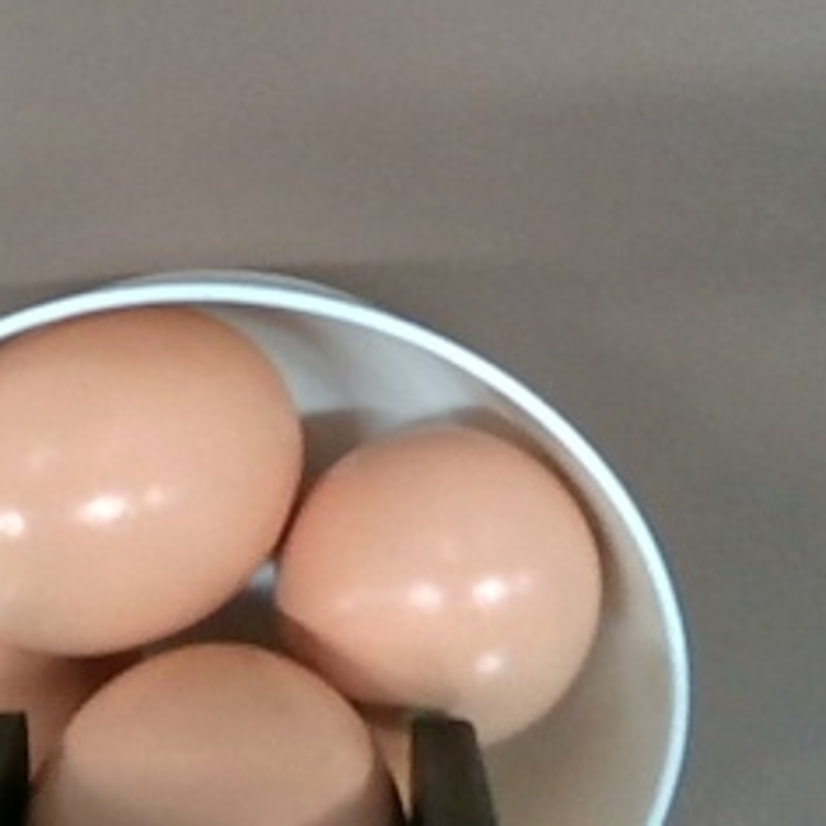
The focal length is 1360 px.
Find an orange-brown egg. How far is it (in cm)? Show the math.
Pixel: (439, 558)
Edge pixels: (291, 525), (595, 621)
Size in pixels = sqrt((595 - 291)**2 + (621 - 525)**2) = 319 px
Physical size ~ 3.9 cm
Distance = focal length * physical size / size in pixels = 1360 * 3.9 / 319 = 16.6 cm
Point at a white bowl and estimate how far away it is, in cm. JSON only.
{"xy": [589, 782], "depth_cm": 17.9}
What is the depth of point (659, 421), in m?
0.20
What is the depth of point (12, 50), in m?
0.18
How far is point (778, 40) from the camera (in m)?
0.19
